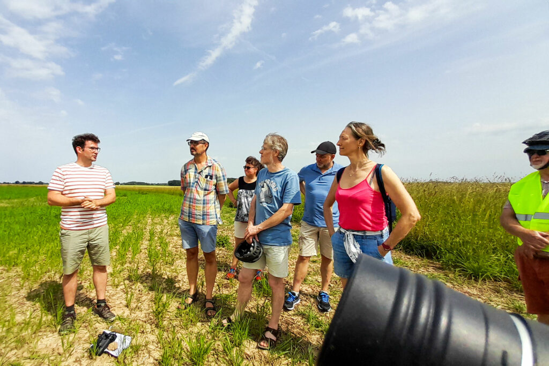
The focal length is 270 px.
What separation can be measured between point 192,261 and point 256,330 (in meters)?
1.24

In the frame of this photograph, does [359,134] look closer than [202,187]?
Yes

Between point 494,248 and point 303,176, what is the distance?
3.87 meters

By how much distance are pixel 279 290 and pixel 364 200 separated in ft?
4.61

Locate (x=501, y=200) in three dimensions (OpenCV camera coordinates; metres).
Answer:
(5.24, 0.41, 6.23)

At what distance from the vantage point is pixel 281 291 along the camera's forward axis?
9.53 ft

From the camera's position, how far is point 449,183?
369 inches

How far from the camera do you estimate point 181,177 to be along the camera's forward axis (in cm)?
361

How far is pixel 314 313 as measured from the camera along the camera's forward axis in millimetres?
3398

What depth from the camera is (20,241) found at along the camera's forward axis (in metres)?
5.67

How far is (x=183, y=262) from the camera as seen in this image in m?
5.33

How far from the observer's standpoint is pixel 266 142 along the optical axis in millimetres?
2920

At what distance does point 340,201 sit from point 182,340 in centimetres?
212

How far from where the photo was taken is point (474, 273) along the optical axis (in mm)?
4539

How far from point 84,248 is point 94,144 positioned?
4.03 ft

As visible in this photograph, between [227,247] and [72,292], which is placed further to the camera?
[227,247]

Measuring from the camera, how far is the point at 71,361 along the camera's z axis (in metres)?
2.46

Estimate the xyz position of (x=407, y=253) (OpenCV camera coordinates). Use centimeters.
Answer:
(295, 157, 597)

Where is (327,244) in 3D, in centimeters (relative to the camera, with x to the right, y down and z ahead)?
(73, 85, 371)

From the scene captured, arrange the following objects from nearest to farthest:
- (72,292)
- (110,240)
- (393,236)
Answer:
(393,236) < (72,292) < (110,240)

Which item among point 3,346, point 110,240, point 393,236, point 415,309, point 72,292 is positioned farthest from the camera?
point 110,240

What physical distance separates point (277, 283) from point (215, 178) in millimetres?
1534

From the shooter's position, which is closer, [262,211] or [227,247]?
[262,211]
